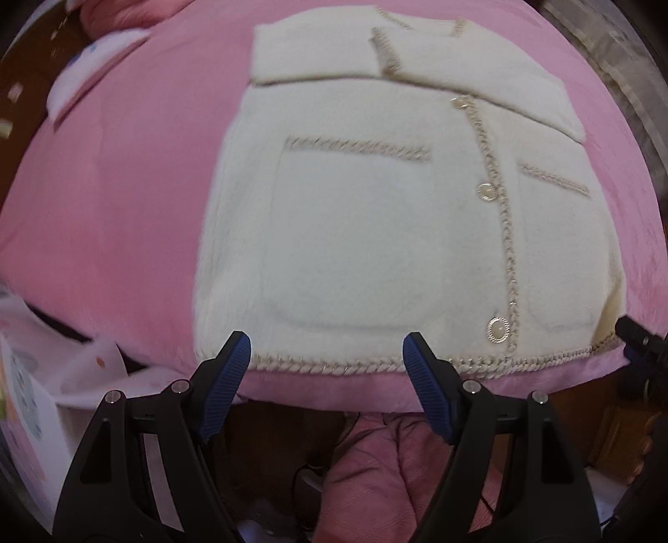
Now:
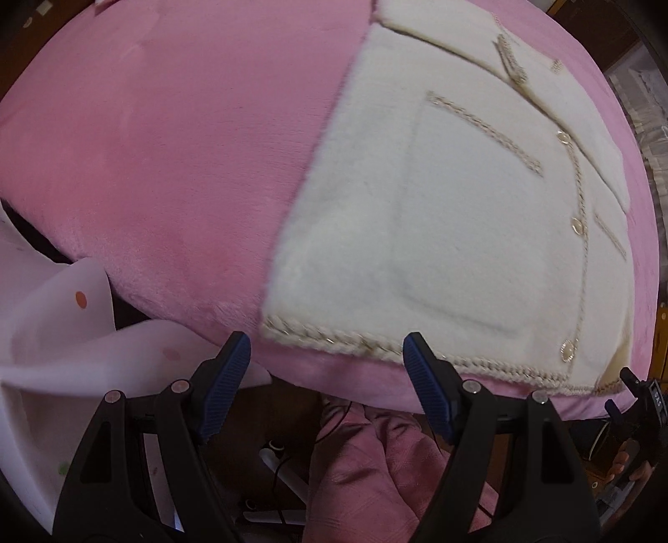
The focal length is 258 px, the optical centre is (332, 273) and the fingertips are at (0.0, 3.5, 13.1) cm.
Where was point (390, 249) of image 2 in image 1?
[261, 289]
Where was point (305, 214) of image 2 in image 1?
[203, 281]
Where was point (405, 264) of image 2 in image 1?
[274, 297]
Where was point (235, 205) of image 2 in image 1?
[168, 285]
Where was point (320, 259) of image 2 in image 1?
[217, 308]
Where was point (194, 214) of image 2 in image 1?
[151, 295]
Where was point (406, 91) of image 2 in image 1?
[265, 149]
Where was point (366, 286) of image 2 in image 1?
[247, 320]
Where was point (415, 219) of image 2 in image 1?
[278, 260]
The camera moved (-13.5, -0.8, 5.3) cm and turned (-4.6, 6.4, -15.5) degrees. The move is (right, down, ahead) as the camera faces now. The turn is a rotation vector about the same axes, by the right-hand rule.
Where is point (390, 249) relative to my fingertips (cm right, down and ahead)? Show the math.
Match in image 1: (261, 289)
Lens distortion: small
Without the rotation = (261, 289) rotated by (4.6, -6.4, 15.5) degrees = (230, 244)
Shift in x = 230 - 390 = -160 px
Pixels from centre = 230 - 332 = -102 px
Depth = (focal length · move right - pixels from centre · move ahead) / shift = (258 · (-13.5) - (-102) · 5.3) / (-160) = (-3483 - (-540.6)) / (-160) = -2942.4 / (-160) = 18.4 cm
Right of the camera = (x - centre x) · depth / focal length = (390 - 332) · 18.4 / 258 = 4.1 cm
Down from the camera = (y - centre y) · depth / focal length = (249 - 273) · 18.4 / 258 = -1.7 cm
From the fingertips = (right, down, depth) - fingertips = (4.1, -1.7, 18.4) - (0.0, 3.5, 13.1) = (4.1, -5.2, 5.3) cm
Would closing now pinch that exact spot? no
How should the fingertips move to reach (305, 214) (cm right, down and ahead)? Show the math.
Match in image 1: (203, 281)
Lens distortion: too large to triangulate
Depth by eye ≈ 17.8 cm
Right of the camera = (x - centre x) · depth / focal length = (305 - 332) · 17.8 / 258 = -1.9 cm
Down from the camera = (y - centre y) · depth / focal length = (214 - 273) · 17.8 / 258 = -4.1 cm
From the fingertips = (right, down, depth) - fingertips = (-1.9, -4.1, 17.8) - (0.0, 3.5, 13.1) = (-1.9, -7.6, 4.7) cm
Would closing now pinch that exact spot? no
